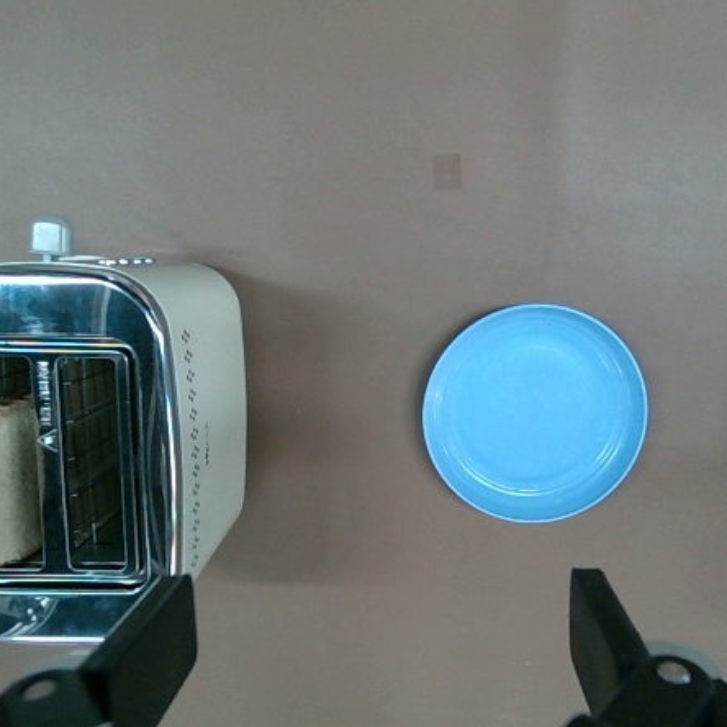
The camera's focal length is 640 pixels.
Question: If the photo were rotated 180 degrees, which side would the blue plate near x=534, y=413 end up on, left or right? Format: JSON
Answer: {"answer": "left"}

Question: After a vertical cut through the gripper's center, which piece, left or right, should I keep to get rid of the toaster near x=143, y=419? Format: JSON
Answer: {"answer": "right"}

